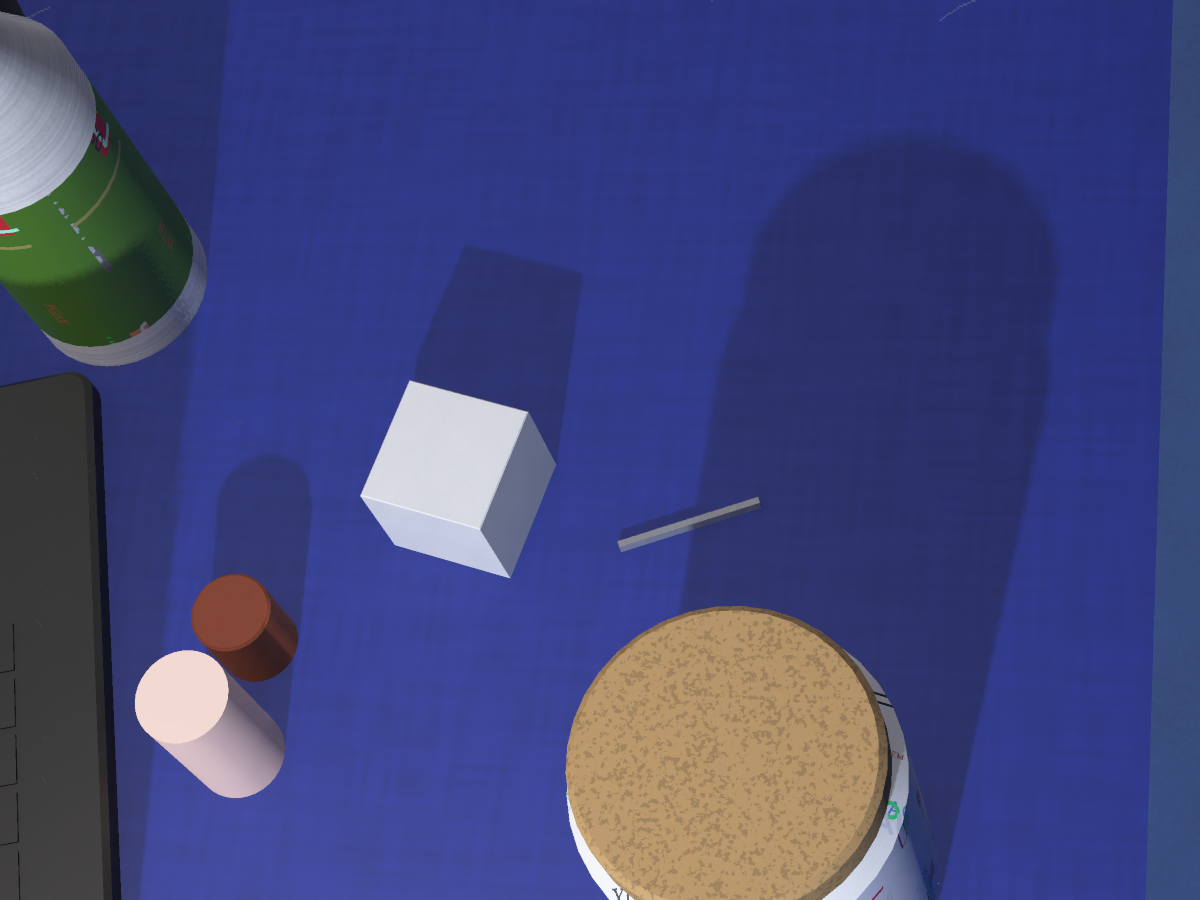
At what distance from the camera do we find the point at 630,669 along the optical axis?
2.242 feet

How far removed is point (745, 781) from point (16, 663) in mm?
284

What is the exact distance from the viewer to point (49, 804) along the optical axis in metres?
0.818

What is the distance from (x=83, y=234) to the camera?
2.704 ft

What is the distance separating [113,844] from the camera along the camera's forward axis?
814mm

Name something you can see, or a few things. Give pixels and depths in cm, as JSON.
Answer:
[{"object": "block", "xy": [459, 478], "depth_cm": 80.4}, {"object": "cylinder", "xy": [244, 627], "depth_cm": 81.0}]

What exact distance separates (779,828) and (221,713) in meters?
0.194

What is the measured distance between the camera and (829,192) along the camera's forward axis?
2.842 ft

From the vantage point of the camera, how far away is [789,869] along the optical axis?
65.3 cm

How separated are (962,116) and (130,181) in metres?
0.270

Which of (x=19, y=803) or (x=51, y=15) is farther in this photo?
(x=51, y=15)

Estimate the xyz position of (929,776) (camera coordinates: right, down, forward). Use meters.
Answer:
(0.097, 0.096, 0.779)

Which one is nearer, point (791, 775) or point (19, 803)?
point (791, 775)

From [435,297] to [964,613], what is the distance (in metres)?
0.210

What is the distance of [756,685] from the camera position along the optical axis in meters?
0.675

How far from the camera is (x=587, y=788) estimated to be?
672 millimetres

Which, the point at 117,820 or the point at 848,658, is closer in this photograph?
the point at 848,658

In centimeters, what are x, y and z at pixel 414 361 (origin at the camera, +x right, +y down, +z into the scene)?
(-6.1, -2.9, 87.1)
